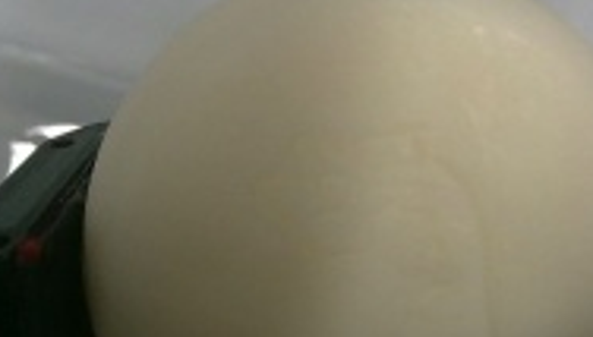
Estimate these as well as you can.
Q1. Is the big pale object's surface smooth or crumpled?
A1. Mostly smooth, with faint lines.

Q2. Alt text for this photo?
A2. A close-up of a smooth, rounded cream-coloured object with a dark object behind it at the left.

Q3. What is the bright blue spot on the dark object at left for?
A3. The spot is red, not blue; its purpose isn't clear.

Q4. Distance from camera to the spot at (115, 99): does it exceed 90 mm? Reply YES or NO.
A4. YES

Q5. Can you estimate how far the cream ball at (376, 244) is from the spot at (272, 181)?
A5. Around 12 mm.

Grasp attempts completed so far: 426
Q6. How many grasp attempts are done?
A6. 426 grasp attempts

